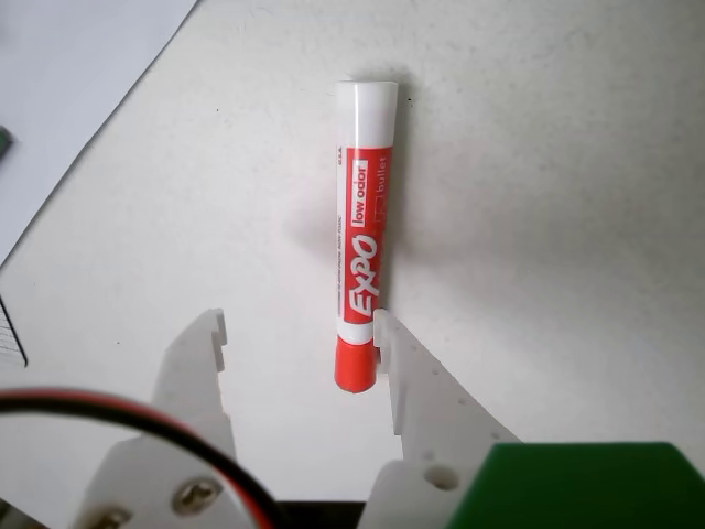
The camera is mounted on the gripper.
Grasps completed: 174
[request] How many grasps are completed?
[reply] 174 grasps
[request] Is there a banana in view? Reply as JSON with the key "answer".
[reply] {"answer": "no"}
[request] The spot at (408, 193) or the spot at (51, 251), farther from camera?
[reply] the spot at (51, 251)
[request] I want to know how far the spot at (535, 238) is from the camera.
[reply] 0.128 m
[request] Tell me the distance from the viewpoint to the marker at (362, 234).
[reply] 0.119 m
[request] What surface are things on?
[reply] They are on a plain, off-white flat surface.
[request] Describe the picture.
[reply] A red and white Expo marker lies on a pale surface near the two jaws of a gripper.
